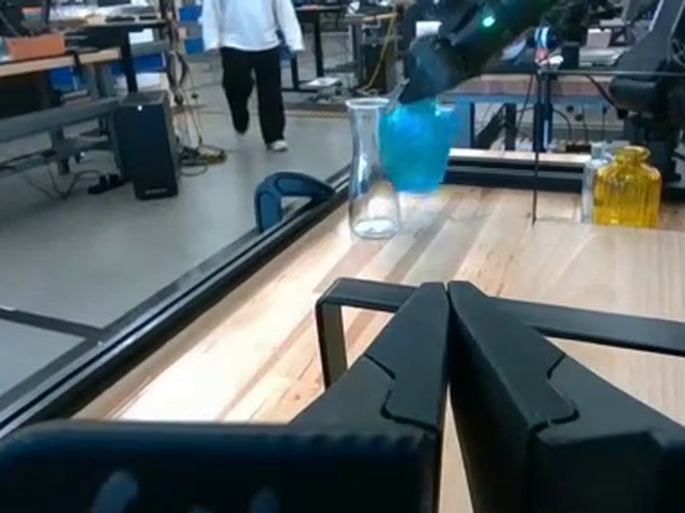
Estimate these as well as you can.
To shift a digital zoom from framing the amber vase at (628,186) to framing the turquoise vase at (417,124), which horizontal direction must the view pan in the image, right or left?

left

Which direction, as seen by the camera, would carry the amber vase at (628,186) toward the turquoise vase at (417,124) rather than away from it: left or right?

left

